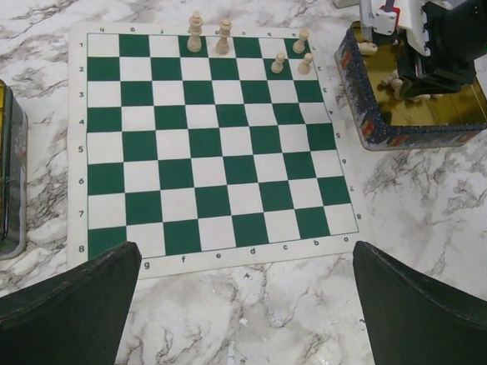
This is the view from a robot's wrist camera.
**Question:** how far left-right is the board at (211,178) relative to the hand
Reply in plain English.
**Answer:** The TCP must translate sideways to align with the board at (211,178), by 50 millimeters to the left.

**Question:** Moving forward 120 millimeters along where it's aimed, does the hand stay short of the board at (211,178)?
**Answer:** yes

